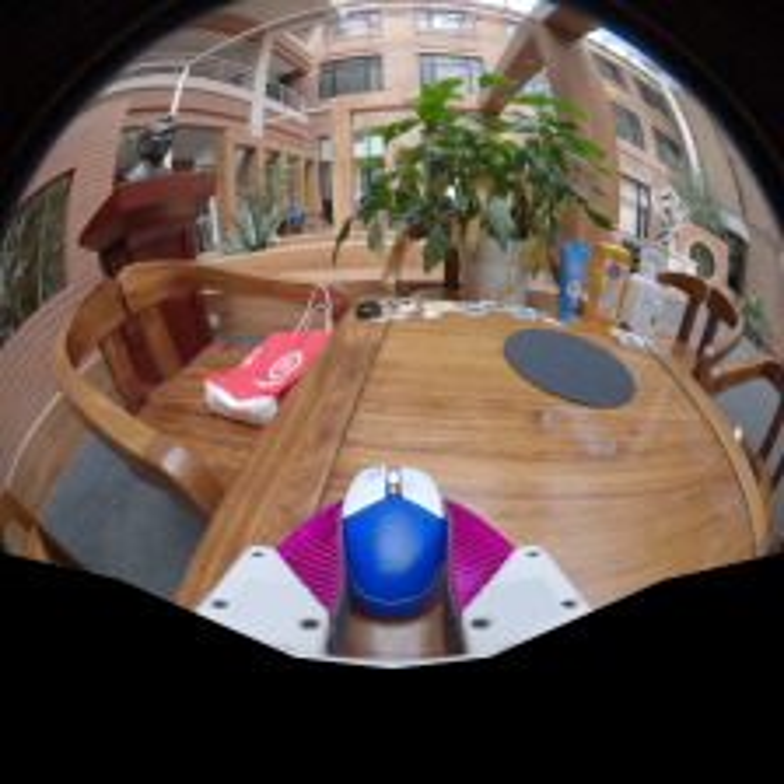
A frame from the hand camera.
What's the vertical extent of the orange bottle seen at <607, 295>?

16.1 cm

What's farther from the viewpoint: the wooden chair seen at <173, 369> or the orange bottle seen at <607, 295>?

the wooden chair

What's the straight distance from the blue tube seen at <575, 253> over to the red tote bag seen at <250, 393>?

66.9 cm

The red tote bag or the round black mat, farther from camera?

the red tote bag

